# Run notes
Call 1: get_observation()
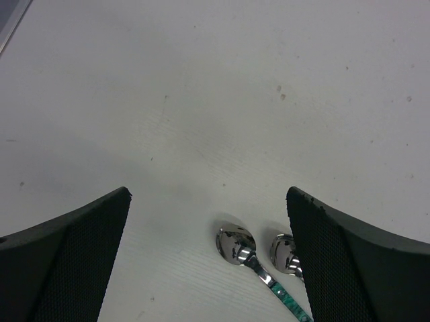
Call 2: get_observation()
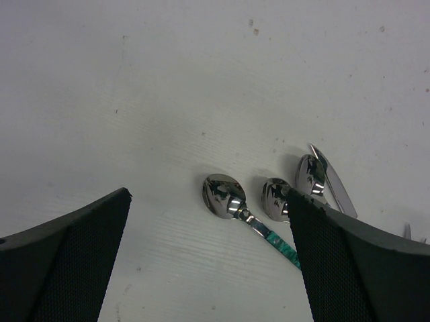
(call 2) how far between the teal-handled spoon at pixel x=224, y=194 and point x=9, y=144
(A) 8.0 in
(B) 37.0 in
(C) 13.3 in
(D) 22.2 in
A
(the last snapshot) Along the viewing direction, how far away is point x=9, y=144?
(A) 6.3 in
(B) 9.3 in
B
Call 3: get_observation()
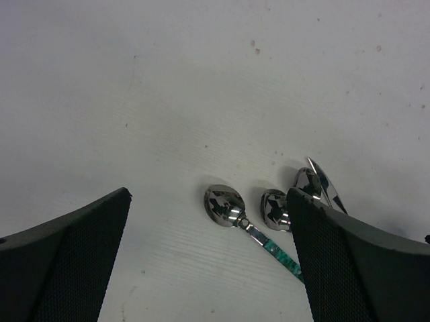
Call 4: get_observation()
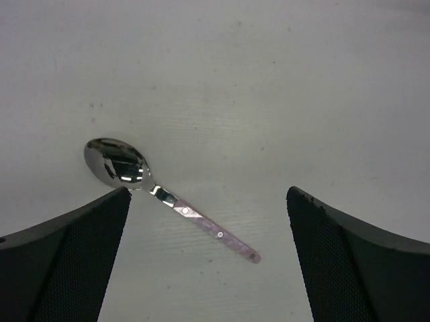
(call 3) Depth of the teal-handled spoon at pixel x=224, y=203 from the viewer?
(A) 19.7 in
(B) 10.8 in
B
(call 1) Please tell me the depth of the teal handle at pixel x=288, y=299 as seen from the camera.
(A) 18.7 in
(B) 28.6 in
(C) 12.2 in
C
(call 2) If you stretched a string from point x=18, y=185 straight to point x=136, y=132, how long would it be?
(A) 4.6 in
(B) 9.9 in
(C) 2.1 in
A
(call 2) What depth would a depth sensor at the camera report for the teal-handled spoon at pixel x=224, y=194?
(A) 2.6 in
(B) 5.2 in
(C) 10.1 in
C
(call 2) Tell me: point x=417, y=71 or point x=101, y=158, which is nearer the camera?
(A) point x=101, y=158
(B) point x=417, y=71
A
